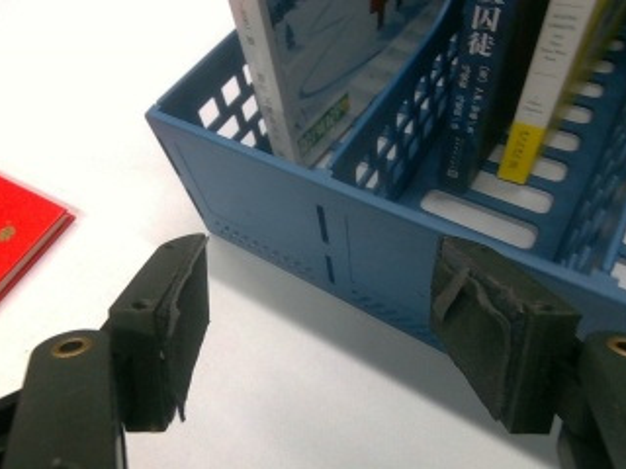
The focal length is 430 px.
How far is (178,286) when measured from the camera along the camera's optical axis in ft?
0.247

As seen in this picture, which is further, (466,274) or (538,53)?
(538,53)

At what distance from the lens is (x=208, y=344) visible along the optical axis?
0.680 feet

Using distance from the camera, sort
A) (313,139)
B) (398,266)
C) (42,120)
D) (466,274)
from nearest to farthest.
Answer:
(466,274), (398,266), (313,139), (42,120)

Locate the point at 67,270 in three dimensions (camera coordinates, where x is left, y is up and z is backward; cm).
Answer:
(14.6, -2.1, -24.1)

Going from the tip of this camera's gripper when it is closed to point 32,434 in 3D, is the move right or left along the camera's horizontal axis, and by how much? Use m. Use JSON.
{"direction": "left", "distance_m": 0.034}

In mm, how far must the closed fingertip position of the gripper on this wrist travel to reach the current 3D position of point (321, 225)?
49

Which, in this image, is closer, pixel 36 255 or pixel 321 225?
pixel 321 225

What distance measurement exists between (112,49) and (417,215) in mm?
355

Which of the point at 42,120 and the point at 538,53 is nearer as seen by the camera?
the point at 538,53

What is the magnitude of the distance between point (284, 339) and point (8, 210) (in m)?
0.202

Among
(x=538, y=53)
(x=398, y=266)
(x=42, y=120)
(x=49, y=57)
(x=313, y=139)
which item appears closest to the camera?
(x=398, y=266)

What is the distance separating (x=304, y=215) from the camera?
0.536 feet

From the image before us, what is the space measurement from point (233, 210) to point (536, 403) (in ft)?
0.493

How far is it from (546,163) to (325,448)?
18.9 centimetres

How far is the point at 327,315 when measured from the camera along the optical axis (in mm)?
209

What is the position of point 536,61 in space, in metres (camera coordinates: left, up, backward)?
(-0.090, 0.070, -0.177)

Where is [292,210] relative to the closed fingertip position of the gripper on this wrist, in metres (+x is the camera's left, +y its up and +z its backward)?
(0.008, 0.016, -0.052)

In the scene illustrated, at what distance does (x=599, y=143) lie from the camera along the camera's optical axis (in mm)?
244

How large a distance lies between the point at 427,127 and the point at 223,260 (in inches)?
5.17

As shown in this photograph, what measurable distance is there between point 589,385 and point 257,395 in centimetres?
15.2

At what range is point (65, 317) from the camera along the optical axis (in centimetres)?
22.4

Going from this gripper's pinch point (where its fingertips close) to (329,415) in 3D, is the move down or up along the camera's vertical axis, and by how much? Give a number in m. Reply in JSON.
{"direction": "down", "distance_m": 0.072}

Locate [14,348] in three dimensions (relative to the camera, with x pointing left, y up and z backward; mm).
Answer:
(162, -62, -217)

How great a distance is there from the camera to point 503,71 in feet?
0.583

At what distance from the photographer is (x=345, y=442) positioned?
0.584 ft

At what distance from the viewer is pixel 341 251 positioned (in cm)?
16.9
